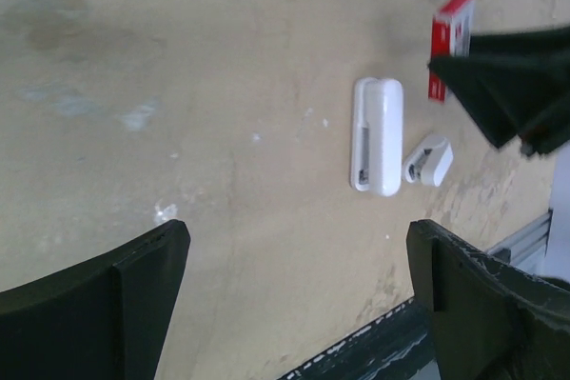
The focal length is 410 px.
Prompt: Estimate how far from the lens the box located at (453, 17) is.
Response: 277 mm.

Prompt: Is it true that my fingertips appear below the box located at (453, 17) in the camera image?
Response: Yes.

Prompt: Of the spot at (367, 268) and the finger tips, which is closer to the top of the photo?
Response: The finger tips.

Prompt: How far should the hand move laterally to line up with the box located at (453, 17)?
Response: Right: 96 mm.

